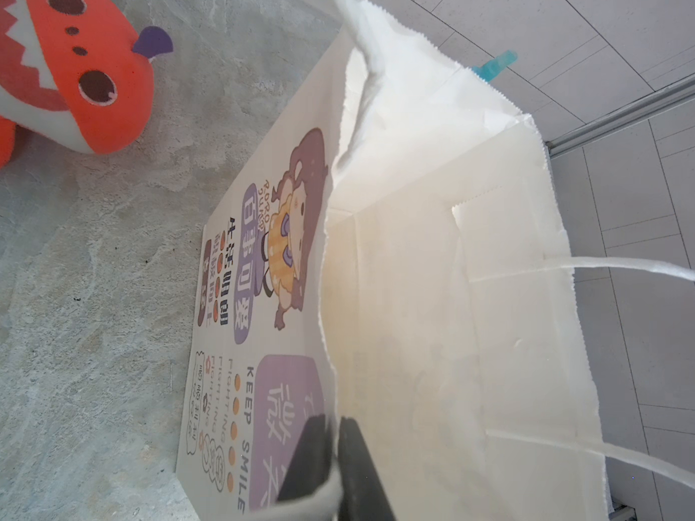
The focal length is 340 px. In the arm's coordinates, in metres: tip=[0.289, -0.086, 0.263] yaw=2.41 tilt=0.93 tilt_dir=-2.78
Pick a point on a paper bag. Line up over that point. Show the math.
Paper bag: at (315, 344)
Spot straight below the gripper: (275, 412)
Gap right in the image ≈ -0.006 m, ignoring height (the point only appears right of the landing spot because of the viewpoint)
Gap up in the image ≈ 0.022 m
Image right, in the arm's axes = (cos(yaw), sin(yaw)) = (cos(2.41), sin(2.41)) = (-0.744, 0.668)
Image up, in the arm's axes = (-sin(yaw), cos(yaw)) = (-0.668, -0.744)
Move = gap right × image right + gap up × image up = -0.006 × (-0.744, 0.668) + 0.022 × (-0.668, -0.744) = (-0.010, -0.020) m
Goal = tip + move = (0.289, -0.086) + (-0.010, -0.020) = (0.279, -0.106) m
Distance to move = √((-0.010)² + (-0.020)²) = 0.022 m
Lined up before moving (within 0.02 m)? 0.022 ≥ 0.02, so no
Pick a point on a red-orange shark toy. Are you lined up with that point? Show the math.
Red-orange shark toy: at (28, 52)
Spot straight below the gripper: (275, 412)
Gap right in the image ≈ -0.131 m
Gap up in the image ≈ 0.198 m
Image right, in the arm's axes = (cos(yaw), sin(yaw)) = (cos(2.41), sin(2.41)) = (-0.744, 0.668)
Image up, in the arm's axes = (-sin(yaw), cos(yaw)) = (-0.668, -0.744)
Move = gap right × image right + gap up × image up = -0.131 × (-0.744, 0.668) + 0.198 × (-0.668, -0.744) = (-0.035, -0.235) m
Goal = tip + move = (0.289, -0.086) + (-0.035, -0.235) = (0.254, -0.321) m
Distance to move = √((-0.035)² + (-0.235)²) = 0.238 m
Lined up (within 0.02 m)? 0.238 ≥ 0.02, so no
